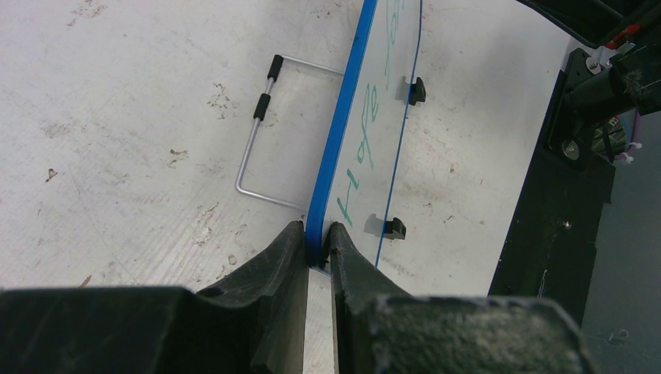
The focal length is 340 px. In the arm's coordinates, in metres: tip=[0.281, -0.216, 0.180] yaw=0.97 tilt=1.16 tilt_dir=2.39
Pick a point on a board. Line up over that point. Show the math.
Board: pixel (354, 183)
Spot straight below the gripper: (266, 253)
Error right in the picture ~ 0.019 m
Error up in the picture ~ 0.024 m
Picture right, in the arm's axes = (cos(yaw), sin(yaw)) = (cos(0.97), sin(0.97)) = (0.565, 0.825)
Picture up, in the arm's axes = (-sin(yaw), cos(yaw)) = (-0.825, 0.565)
Move = error right * picture right + error up * picture up = 0.019 * (0.565, 0.825) + 0.024 * (-0.825, 0.565) = (-0.009, 0.029) m
New position = tip + move = (0.281, -0.216) + (-0.009, 0.029) = (0.272, -0.187) m
Distance to move = sqrt((-0.009)**2 + 0.029**2) = 0.030 m
Lined up before moving (within 0.02 m)? 0.030 >= 0.02, so no
